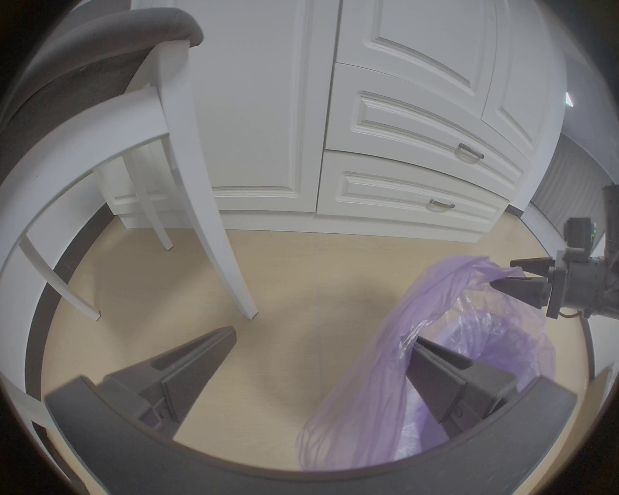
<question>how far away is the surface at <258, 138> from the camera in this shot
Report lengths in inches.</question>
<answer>About 12.5 in from the camera.</answer>
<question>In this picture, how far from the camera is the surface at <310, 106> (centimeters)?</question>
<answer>Roughly 27.2 cm.</answer>
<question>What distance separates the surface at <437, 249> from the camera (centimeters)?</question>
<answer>Around 53.9 cm.</answer>
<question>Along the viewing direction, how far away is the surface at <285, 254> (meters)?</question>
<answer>Somewhere near 0.473 m.</answer>
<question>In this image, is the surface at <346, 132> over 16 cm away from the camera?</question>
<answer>yes</answer>
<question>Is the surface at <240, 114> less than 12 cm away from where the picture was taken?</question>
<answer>no</answer>
